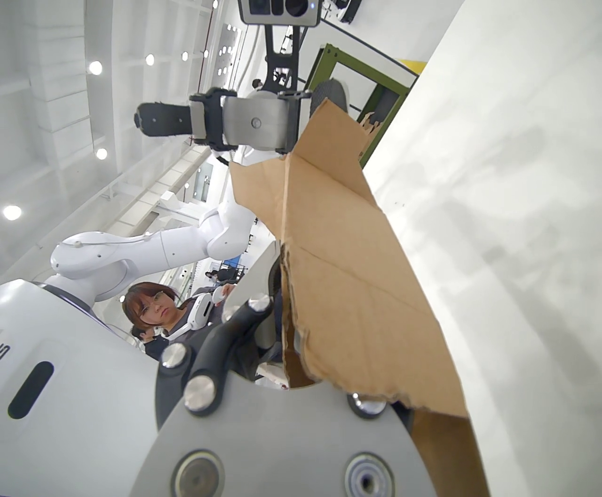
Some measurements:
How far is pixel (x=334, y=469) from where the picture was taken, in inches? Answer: 1.7
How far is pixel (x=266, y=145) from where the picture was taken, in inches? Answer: 7.7
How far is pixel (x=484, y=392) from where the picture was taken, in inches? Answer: 7.4
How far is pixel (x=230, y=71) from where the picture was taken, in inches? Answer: 241.3
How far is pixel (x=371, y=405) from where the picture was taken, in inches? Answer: 2.1
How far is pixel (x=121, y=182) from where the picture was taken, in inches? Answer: 186.7
